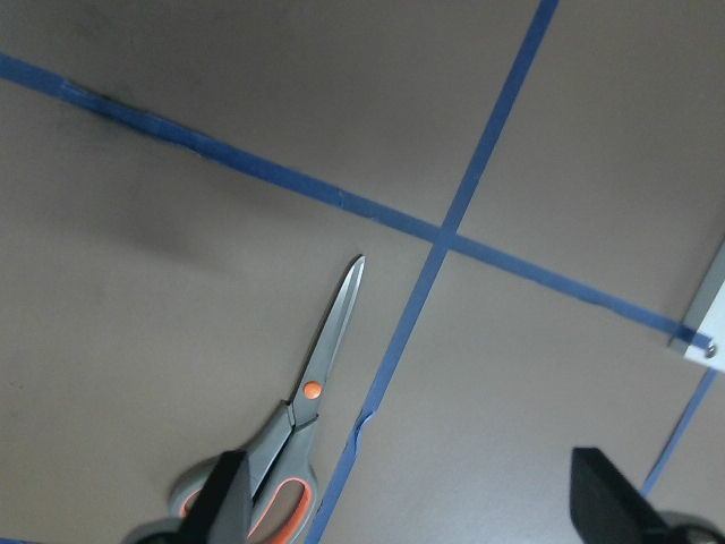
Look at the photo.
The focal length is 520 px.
Camera distance of point (542,195)? [mm]
Answer:
307
Please compare point (56,105) and point (573,504) and say which is nearer to the camera.
Answer:
point (573,504)
Going by depth from the camera, is point (6,124) the nearer one relative to point (532,459)? Answer yes or no.
Answer:
yes
Which object, point (492,193) or point (111,269), has more distance to the camera?
Answer:
point (492,193)
I need the actual distance from point (6,124) to point (56,105), not the on-screen one. [mm]
Answer:
23
